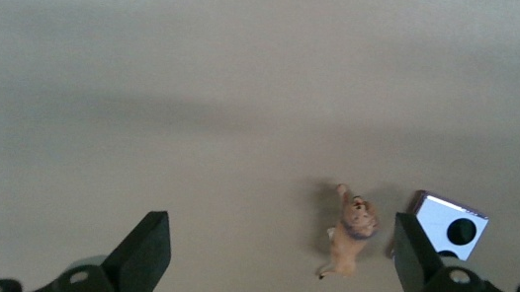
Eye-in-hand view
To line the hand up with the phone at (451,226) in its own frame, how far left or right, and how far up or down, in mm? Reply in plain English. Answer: Aligning the claw with the phone at (451,226) in the gripper frame takes 159 mm right and 97 mm down.
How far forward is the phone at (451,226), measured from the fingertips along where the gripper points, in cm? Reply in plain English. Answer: Projected onto the approach axis, the distance from the fingertips to the phone at (451,226) comes to 22.1 cm.
